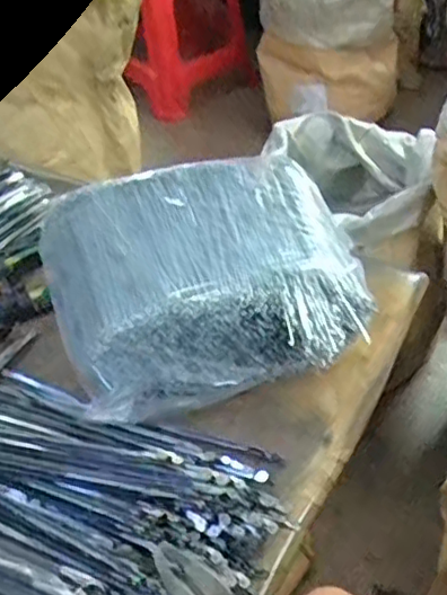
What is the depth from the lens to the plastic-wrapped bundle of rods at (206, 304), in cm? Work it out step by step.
Edges: (55, 319), (352, 244)
Real span across the line of sight ≈ 22.9 cm
Span in pixels = √((352 − 55)² + (319 − 244)²) = 306 px
Focal length ≈ 690 px
Distance = focal length × real span ÷ span in pixels = 690 × 22.9 ÷ 306 = 51.6 cm
